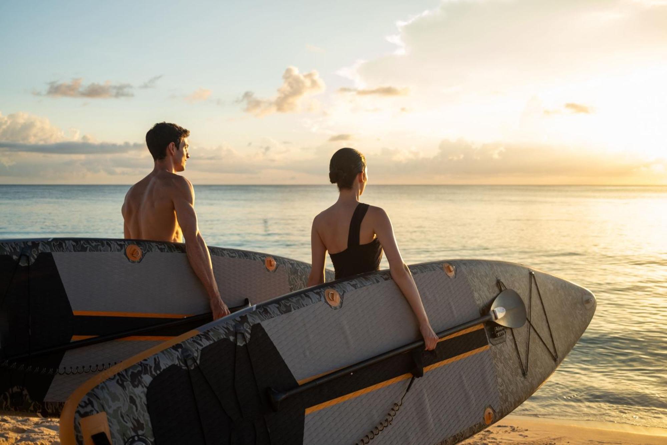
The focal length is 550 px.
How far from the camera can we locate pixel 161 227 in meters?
4.05

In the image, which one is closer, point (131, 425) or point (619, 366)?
point (131, 425)

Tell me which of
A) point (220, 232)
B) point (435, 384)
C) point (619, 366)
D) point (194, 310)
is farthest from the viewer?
point (220, 232)

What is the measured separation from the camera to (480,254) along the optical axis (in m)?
18.4

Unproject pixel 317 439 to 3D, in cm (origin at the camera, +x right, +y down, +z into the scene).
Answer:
(-8, 114, 287)

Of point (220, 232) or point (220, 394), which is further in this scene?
point (220, 232)

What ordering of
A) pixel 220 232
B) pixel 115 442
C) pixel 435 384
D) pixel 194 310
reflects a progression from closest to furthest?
pixel 115 442 < pixel 435 384 < pixel 194 310 < pixel 220 232

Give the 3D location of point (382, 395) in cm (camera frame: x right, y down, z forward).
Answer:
(28, 101, 319)

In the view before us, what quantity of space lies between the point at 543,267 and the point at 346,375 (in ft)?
45.6

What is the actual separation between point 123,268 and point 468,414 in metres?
2.60

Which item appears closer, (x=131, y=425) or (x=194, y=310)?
(x=131, y=425)

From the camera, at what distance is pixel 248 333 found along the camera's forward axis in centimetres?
275

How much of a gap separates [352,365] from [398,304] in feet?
1.70

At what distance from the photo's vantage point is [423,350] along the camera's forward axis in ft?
11.1

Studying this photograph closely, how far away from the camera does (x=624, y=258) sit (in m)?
16.7

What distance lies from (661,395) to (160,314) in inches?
207

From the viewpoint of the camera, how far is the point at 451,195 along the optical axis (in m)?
79.2

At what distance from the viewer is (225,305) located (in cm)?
418

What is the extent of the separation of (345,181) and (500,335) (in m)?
1.87

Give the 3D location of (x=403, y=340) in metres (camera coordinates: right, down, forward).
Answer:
(0.43, 0.71, 3.31)

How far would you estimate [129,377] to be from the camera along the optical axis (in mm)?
2391

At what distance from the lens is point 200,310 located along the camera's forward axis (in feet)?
13.6

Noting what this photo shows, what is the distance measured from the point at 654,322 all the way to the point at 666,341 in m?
0.99
